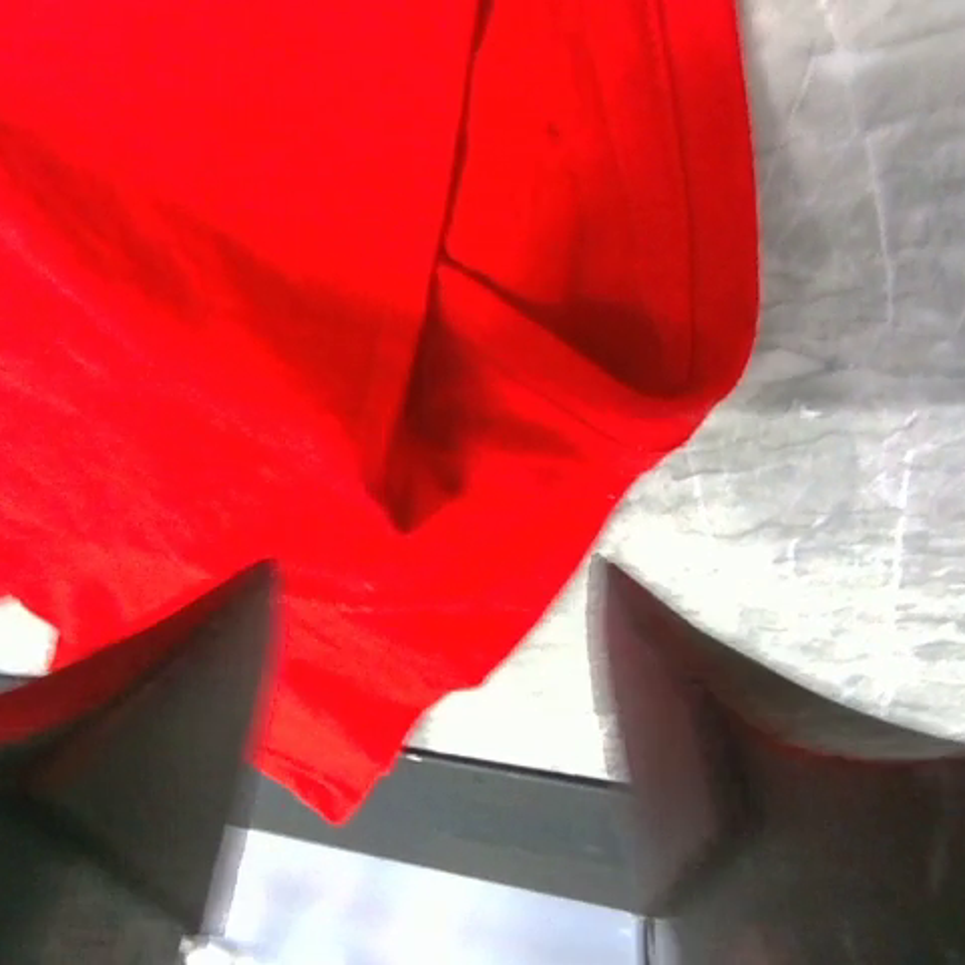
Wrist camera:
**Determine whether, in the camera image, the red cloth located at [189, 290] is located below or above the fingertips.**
above

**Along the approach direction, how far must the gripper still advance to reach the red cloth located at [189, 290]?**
0.067 meters

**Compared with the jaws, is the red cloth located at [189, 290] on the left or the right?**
left

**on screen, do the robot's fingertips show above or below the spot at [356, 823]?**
above

